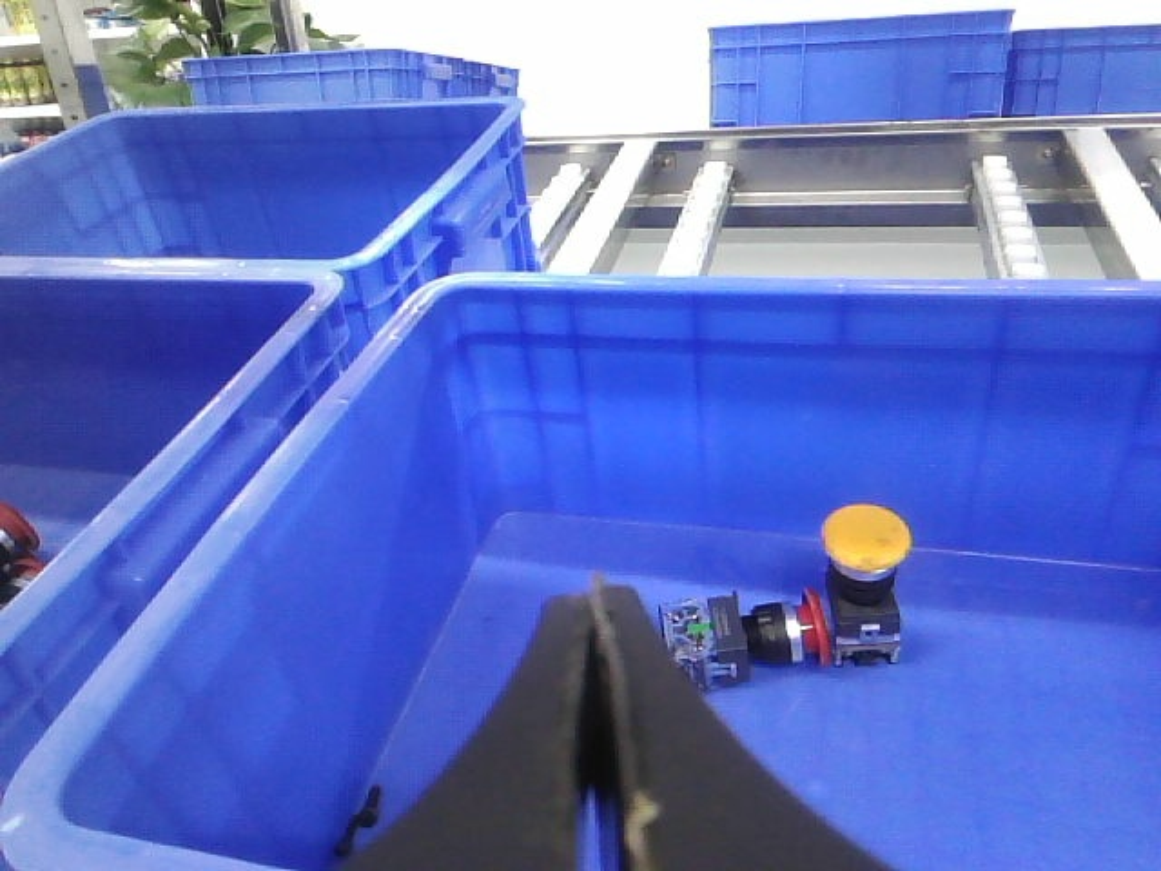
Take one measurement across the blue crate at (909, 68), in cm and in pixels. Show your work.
Physical size ≈ 39.1 cm
Edge pixels: (711, 74), (1005, 63)
Apparent size = √((1005 − 711)² + (74 − 63)²) = 294 px
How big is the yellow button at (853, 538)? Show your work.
Physical size ≈ 3.7 cm
Edge pixels: (822, 538), (911, 538)
Apparent size = 911 − 822 = 89 px
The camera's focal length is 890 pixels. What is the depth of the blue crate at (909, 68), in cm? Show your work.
Distance = focal length × physical size ÷ apparent size = 890 × 39.1 ÷ 294 = 118.4 cm
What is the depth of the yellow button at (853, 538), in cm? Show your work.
Distance = focal length × physical size ÷ apparent size = 890 × 3.7 ÷ 89 = 37.0 cm
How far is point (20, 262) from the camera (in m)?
0.541
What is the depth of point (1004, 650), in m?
0.425
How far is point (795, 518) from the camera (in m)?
0.490
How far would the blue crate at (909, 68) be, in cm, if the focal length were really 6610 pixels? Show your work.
Distance = focal length × physical size ÷ apparent size = 6610 × 39.1 ÷ 294 = 879.1 cm
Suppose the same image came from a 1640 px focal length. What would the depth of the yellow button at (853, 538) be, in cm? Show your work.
Distance = focal length × physical size ÷ apparent size = 1640 × 3.7 ÷ 89 = 68.2 cm
